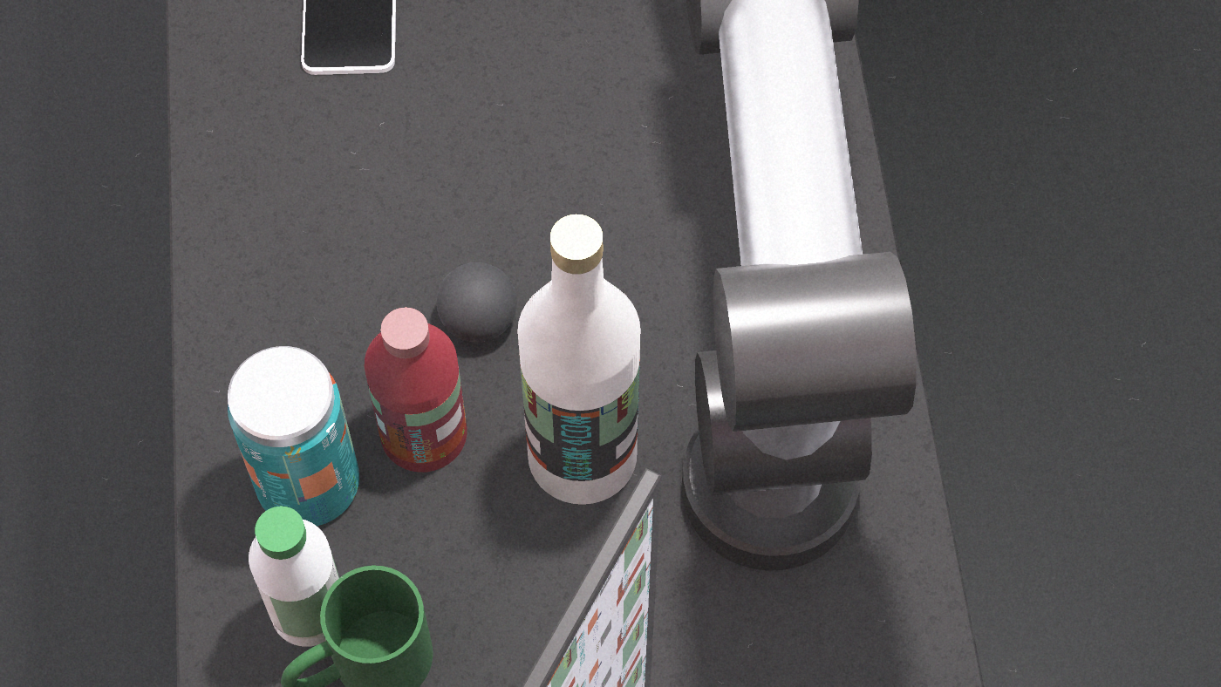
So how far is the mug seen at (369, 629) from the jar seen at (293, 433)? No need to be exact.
About 17 centimeters.
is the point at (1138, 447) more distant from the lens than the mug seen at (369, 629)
Yes.
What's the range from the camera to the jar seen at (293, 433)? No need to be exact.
About 133 centimeters.
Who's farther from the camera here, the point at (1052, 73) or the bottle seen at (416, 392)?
The point at (1052, 73).
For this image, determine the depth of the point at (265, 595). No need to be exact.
About 135 centimeters.
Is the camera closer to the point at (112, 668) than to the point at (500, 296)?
No.
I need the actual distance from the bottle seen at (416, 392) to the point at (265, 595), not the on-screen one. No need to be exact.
About 16 centimeters.
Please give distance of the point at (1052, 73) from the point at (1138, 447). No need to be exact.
About 47 centimeters.
